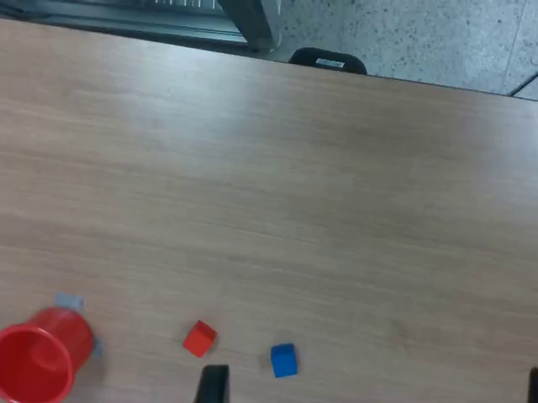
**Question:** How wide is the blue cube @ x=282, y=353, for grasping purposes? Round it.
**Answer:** 3 cm

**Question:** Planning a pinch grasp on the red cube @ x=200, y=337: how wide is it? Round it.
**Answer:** 3 cm

